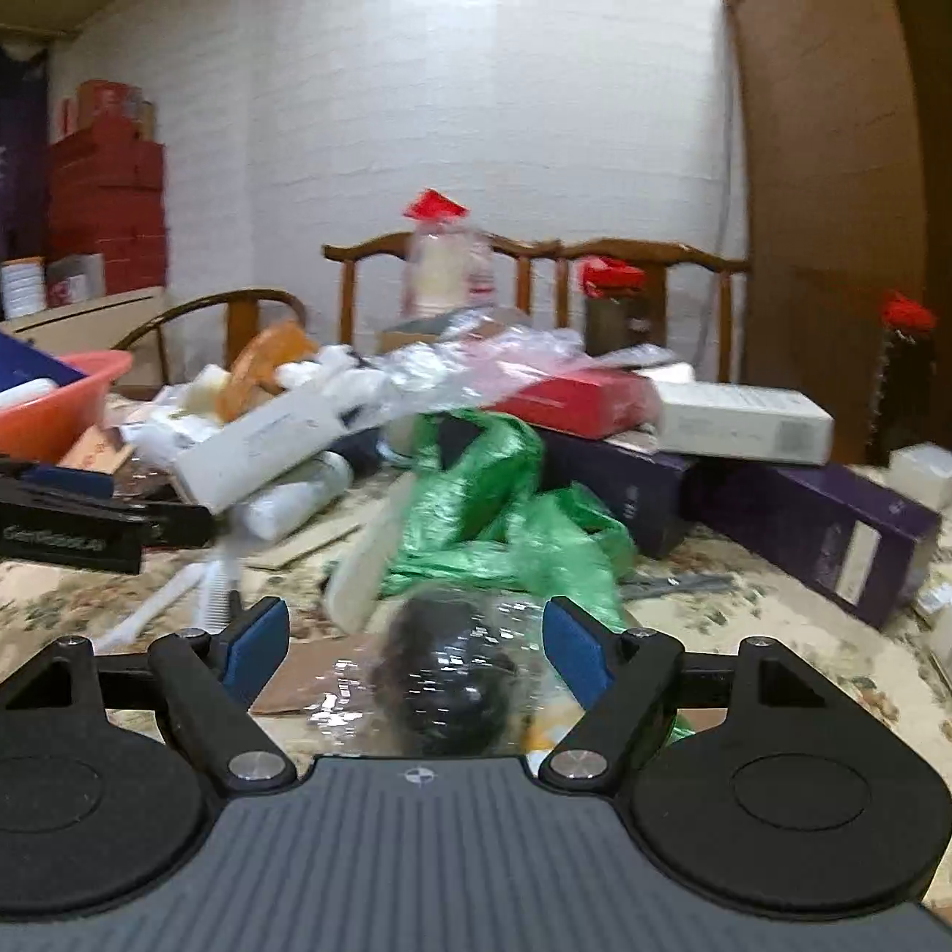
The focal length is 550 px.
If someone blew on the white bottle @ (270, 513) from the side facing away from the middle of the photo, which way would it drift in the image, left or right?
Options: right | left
right
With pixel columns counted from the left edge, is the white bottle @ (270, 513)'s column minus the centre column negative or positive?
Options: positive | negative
negative
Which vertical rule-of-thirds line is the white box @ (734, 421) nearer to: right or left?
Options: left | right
right
